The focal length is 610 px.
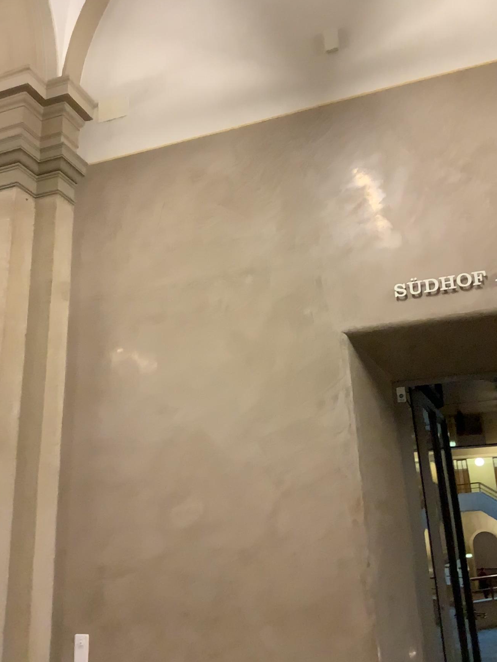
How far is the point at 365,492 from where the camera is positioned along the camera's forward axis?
10.3ft

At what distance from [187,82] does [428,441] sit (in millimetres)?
2922

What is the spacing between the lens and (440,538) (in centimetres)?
400

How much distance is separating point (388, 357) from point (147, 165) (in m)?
2.07

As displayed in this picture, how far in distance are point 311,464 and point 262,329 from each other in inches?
32.0

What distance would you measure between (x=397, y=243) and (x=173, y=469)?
1.79 metres

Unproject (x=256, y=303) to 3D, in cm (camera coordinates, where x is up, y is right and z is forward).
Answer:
(16, 5, 359)

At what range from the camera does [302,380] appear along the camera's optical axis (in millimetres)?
3367

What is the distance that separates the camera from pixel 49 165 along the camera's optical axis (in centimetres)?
414

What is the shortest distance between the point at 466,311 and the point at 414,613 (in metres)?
1.68

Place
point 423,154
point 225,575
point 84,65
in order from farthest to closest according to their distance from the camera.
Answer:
point 84,65, point 423,154, point 225,575

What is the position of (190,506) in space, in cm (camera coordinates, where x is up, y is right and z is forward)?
(-97, -32, 339)

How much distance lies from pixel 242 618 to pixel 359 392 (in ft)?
4.31

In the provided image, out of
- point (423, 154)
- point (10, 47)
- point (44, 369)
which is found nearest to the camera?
point (423, 154)

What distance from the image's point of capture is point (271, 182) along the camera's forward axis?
3773mm

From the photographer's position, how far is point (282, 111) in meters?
3.89

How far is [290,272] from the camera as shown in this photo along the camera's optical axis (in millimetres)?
3566

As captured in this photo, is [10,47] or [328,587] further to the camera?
[10,47]

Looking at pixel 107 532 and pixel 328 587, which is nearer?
pixel 328 587

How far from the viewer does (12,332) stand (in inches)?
148

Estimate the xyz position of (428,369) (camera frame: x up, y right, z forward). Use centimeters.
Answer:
(-23, 109, 369)

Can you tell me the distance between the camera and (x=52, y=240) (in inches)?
159

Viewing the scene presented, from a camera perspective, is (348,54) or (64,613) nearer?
(64,613)
